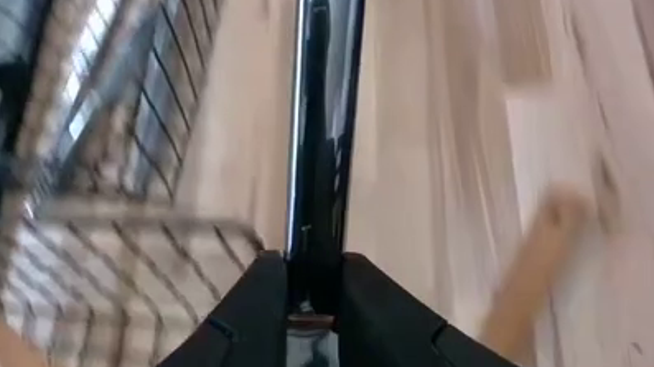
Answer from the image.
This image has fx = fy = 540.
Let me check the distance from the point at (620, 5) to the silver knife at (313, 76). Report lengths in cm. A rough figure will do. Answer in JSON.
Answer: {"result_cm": 39}
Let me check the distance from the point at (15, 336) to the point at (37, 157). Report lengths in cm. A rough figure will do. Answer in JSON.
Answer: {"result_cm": 19}
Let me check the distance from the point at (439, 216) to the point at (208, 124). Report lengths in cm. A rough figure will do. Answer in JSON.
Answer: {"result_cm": 20}
